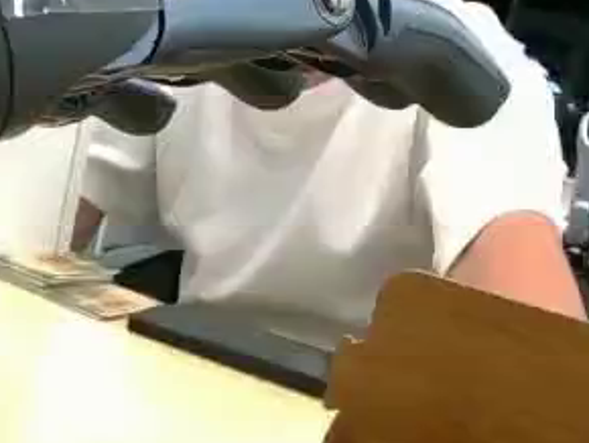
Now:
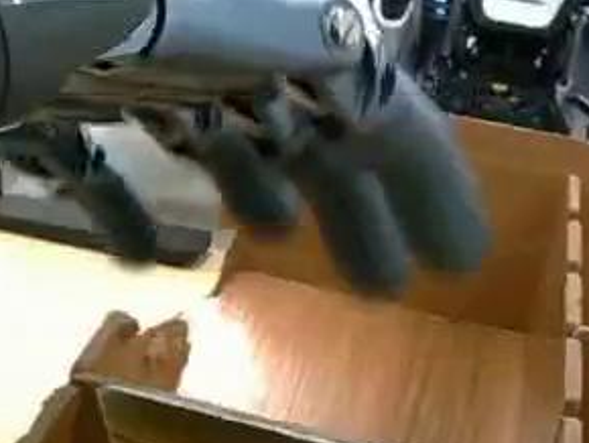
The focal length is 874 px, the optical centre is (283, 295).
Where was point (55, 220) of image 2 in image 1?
[211, 336]
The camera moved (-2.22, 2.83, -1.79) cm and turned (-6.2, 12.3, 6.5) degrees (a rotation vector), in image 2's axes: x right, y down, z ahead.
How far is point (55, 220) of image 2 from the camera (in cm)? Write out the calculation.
In image 1: (211, 336)
Lens distortion: small
Without the rotation = (211, 336) rotated by (6.2, -12.3, -6.5) degrees = (16, 260)
Shift in y = 260 - 220 = 40 px
Pixels from centre = 260 - 295 = -35 px
Depth = (focal length × move down - pixels from centre × move ahead) / shift = (874 × 2.83 - (-35) × (-1.79)) / 40 = (2473.42 - 62.65) / 40 = 2410.77 / 40 = 60.3 cm
